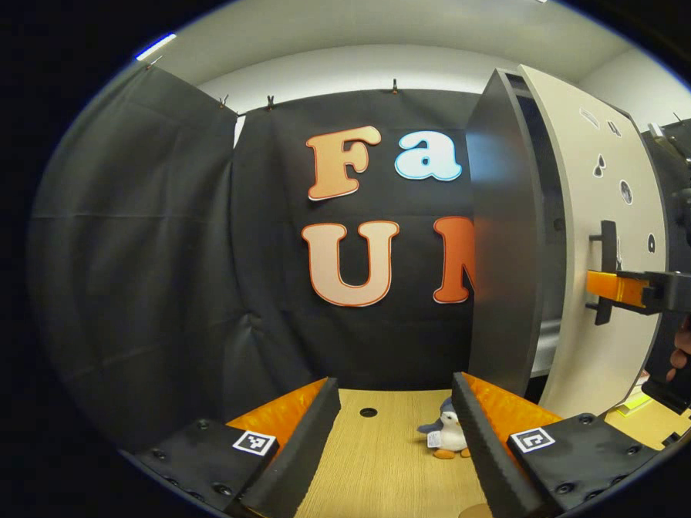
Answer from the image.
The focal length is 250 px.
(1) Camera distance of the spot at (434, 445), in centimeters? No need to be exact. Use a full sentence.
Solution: From the viewpoint of this photo, the spot at (434, 445) is 36 cm away.
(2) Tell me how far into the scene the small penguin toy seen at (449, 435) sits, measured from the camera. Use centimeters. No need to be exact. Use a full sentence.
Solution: Measured from the camera, the small penguin toy seen at (449, 435) is 37 cm away.
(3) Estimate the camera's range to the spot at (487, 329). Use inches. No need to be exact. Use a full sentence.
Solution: The estimated depth of the spot at (487, 329) from the camera is 18 in.
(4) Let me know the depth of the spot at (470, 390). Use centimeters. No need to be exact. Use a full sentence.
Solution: The depth of the spot at (470, 390) is 11 cm.
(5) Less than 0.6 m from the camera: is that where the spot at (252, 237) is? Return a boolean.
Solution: False
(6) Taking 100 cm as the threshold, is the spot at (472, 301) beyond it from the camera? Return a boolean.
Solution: False
